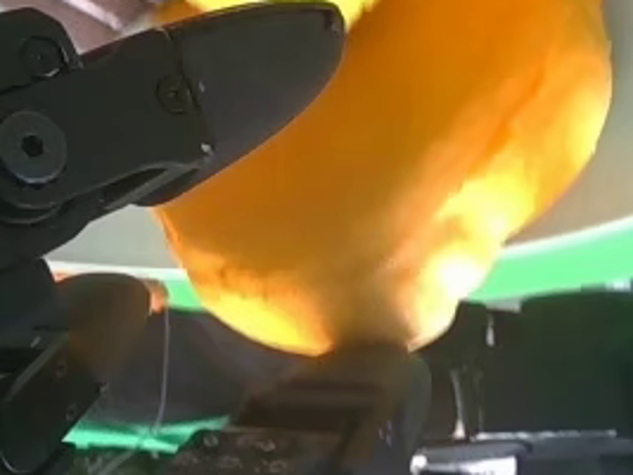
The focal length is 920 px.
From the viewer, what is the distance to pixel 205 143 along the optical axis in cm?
9.6

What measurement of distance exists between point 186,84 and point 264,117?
0.012 metres

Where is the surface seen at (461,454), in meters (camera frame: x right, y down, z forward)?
(0.039, 0.060, 0.253)

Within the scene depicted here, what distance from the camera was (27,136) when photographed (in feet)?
0.263

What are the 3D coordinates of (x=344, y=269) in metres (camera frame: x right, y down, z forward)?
(0.004, 0.005, 0.152)

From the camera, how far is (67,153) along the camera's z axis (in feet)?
0.274

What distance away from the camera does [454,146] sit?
0.479 ft

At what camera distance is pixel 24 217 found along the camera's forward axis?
81 mm

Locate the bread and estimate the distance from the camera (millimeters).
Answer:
[411,134], 149 millimeters

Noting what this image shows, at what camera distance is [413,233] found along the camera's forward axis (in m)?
0.149

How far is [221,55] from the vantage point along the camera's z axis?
99mm

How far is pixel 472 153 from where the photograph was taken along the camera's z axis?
146mm
